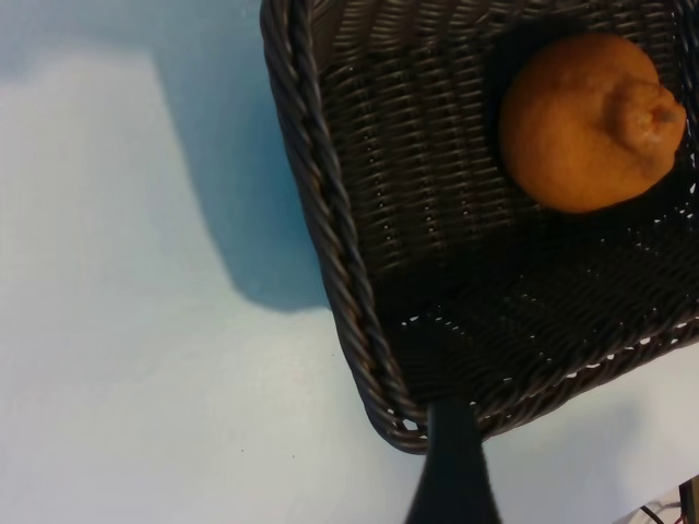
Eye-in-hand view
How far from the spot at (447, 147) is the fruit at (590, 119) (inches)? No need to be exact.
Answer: 3 inches
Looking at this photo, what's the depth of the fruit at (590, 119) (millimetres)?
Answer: 278 millimetres
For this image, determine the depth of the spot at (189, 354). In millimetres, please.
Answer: 301 millimetres
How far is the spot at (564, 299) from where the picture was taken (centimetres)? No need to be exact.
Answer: 31 centimetres
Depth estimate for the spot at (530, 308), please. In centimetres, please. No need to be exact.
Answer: 31 centimetres
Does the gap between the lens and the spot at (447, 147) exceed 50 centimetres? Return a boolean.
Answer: False
